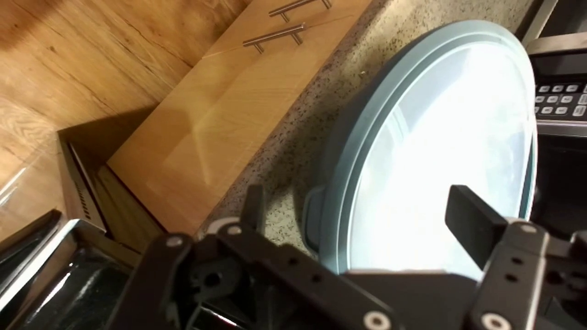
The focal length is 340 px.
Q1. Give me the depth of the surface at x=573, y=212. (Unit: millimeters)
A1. Roughly 581 millimeters from the viewpoint.

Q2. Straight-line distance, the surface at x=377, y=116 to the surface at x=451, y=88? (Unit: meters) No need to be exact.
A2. 0.07 meters

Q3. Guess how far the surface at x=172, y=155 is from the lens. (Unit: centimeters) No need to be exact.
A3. It's 63 centimeters away.

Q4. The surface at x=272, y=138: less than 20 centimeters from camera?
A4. No

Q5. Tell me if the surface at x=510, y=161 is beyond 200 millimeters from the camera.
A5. Yes

